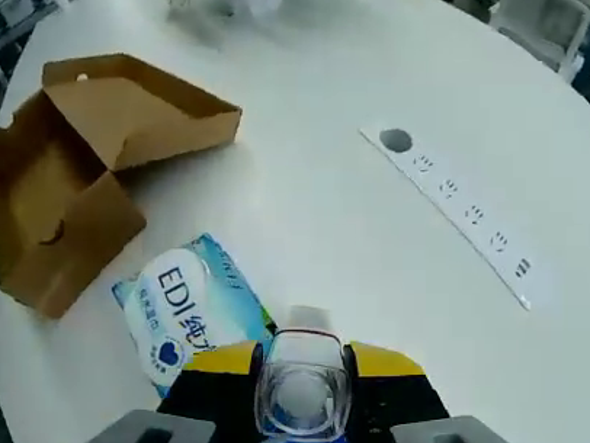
Operator: Could you estimate how far the round white table located at x=301, y=177 is from the camera?
Robot: 32.5 cm.
Operator: camera distance: the spot at x=499, y=10 less than the spot at x=457, y=172?
Robot: No.
Operator: Of the spot at x=230, y=25 and the spot at x=329, y=150, which has the smaller depth?
Robot: The spot at x=329, y=150.
Operator: how about the spot at x=336, y=247, is it farther than 20 cm from the camera
Robot: Yes.
Operator: distance from camera to the spot at x=298, y=398?
Robot: 8.3 cm.
Operator: How far is the spot at x=269, y=147 from me, looking through this camera?
Robot: 34.7 cm.
Operator: Taking depth into account, what's the distance between the spot at x=230, y=25 and the round white table located at x=301, y=177?
Robot: 42.4 cm.
